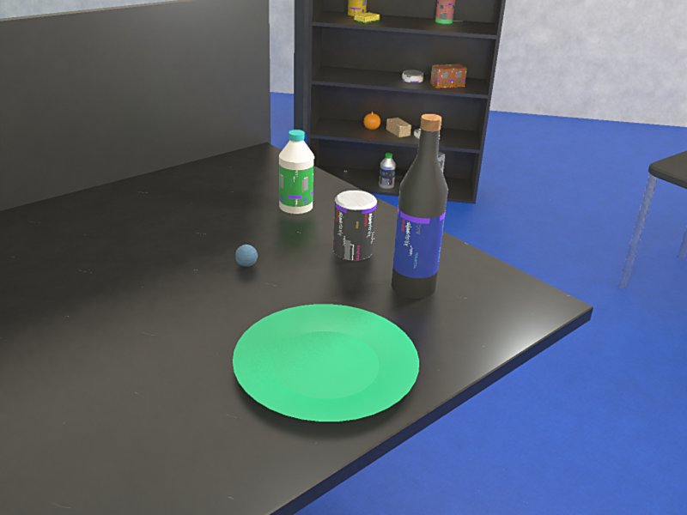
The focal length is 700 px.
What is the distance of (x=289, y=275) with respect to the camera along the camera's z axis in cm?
122.2

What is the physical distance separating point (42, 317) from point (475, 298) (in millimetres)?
693

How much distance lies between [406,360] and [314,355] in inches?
5.26

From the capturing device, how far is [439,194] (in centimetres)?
108.6

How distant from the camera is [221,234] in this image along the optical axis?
1.338 meters

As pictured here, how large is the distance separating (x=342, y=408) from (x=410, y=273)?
0.308 metres

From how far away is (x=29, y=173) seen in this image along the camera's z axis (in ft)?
4.574

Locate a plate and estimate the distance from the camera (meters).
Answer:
(325, 362), 1.013 meters

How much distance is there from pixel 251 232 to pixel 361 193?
0.779ft

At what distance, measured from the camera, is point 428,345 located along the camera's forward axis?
1.065m

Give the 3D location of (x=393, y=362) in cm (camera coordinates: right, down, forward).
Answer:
(7.2, 15.1, 101.0)

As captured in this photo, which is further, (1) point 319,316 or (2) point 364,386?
(1) point 319,316

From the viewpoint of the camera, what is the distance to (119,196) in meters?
1.460

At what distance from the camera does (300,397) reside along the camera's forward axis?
94.2 centimetres

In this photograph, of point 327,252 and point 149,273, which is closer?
point 149,273

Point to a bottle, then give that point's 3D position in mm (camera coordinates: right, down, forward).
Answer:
(421,217), at (121, -62, 1098)

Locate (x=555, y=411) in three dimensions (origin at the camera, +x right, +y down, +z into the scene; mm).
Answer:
(576, 420, 1917)

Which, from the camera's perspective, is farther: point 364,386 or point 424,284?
point 424,284

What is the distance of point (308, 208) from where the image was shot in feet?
4.709

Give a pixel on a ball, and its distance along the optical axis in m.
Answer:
(246, 255), 1.216 m
